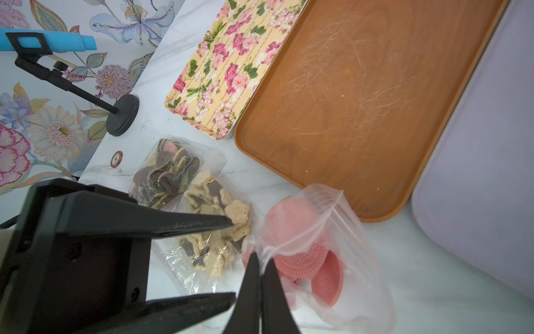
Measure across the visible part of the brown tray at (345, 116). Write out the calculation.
Physical span ≈ 23.2 cm
Edge pixels: (290, 36), (448, 117)
Apparent span = √((448 − 290)² + (117 − 36)²) = 178 px
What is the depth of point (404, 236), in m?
0.167
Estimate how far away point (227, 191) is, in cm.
24.8
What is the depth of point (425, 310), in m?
0.148
